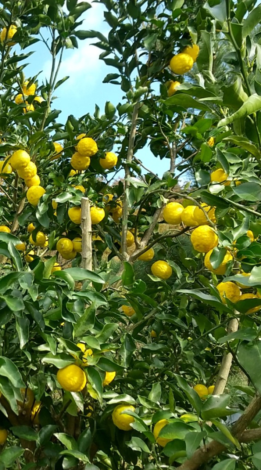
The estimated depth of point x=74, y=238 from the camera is 6.6 feet.
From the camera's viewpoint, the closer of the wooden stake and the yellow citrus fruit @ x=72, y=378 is the yellow citrus fruit.
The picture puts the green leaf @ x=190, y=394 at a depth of 4.5 feet.
